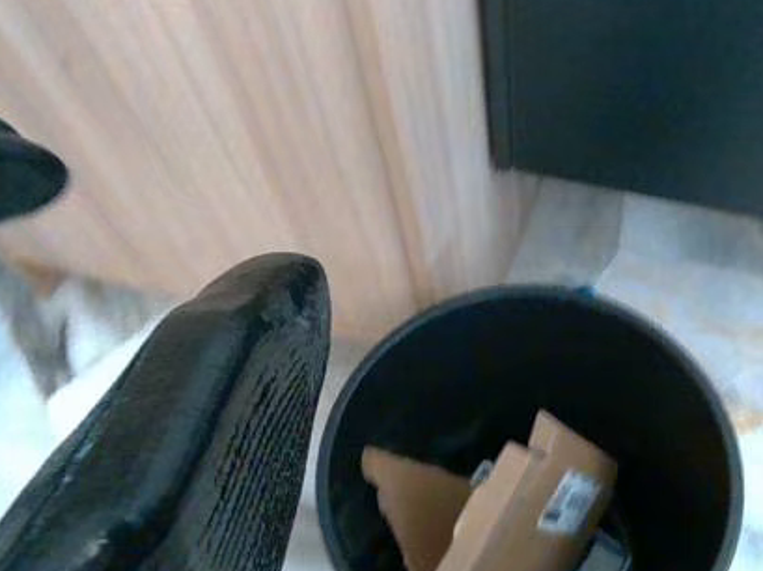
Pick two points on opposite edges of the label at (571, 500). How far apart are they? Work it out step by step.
Real size ≈ 5.0 cm
Edge pixels: (555, 533), (584, 475)
Size in the image = √((584 - 555)² + (533 - 475)²) = 65 px
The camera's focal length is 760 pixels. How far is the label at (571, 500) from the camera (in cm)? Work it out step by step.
Distance = focal length × real size / size in the image = 760 × 5.0 / 65 = 58.5 cm
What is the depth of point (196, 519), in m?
0.061
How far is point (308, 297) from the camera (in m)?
0.091
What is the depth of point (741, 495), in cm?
49.1
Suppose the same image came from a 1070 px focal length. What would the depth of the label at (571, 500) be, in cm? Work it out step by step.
Distance = focal length × real size / size in the image = 1070 × 5.0 / 65 = 82.3 cm
